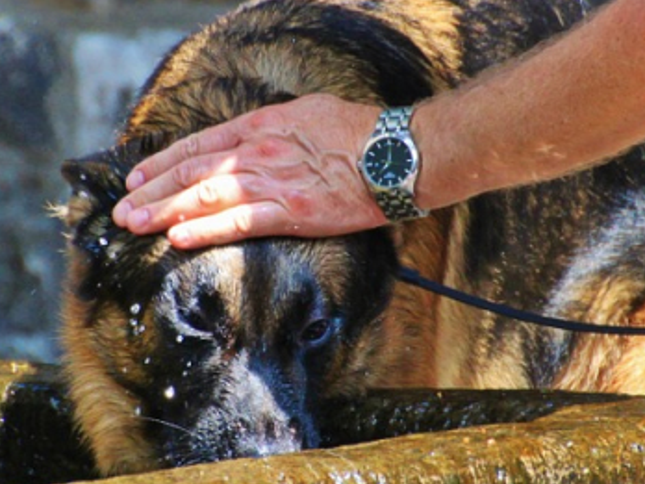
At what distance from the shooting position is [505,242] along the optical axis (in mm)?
7587

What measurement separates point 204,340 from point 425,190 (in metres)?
1.30

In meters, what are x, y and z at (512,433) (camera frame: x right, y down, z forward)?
(0.25, 0.25, 4.36)

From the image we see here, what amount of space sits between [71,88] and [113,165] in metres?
3.64

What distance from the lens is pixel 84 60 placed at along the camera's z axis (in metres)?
10.6

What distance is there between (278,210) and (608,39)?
118 centimetres

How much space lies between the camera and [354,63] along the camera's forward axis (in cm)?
727

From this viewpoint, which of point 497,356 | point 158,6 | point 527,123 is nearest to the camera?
point 527,123

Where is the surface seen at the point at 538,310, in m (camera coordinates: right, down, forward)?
(0.50, 0.16, 7.60)

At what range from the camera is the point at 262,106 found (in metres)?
7.01

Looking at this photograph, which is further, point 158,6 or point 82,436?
point 158,6

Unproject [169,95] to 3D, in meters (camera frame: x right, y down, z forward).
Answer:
(-0.35, -0.34, 7.50)

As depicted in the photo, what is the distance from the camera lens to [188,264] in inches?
261

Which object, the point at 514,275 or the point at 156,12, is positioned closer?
the point at 514,275

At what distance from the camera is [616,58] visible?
485 cm

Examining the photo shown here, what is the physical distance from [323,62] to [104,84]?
3.36 m

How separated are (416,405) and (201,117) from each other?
1.93m

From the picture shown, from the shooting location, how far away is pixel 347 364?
7.00m

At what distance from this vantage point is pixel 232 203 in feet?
19.9

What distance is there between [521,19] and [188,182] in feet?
6.20

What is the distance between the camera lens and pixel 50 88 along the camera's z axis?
10603mm

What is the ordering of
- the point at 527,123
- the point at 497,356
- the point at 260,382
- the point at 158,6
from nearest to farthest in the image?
the point at 527,123
the point at 260,382
the point at 497,356
the point at 158,6

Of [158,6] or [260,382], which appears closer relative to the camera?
[260,382]
